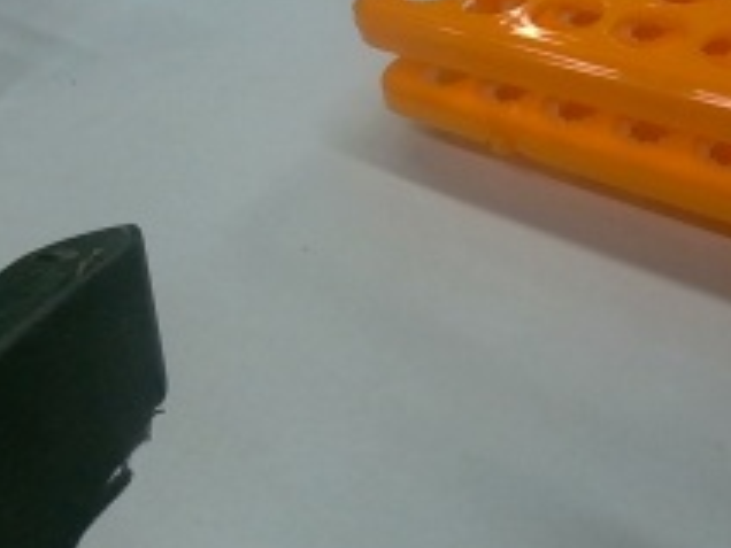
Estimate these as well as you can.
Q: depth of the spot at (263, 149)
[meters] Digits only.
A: 0.257
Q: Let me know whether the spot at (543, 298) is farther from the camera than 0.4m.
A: no
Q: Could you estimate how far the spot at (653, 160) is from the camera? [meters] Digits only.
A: 0.178
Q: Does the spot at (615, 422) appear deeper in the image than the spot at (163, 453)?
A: no
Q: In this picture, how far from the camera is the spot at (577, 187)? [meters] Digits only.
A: 0.209
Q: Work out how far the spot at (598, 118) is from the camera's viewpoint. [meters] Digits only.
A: 0.191
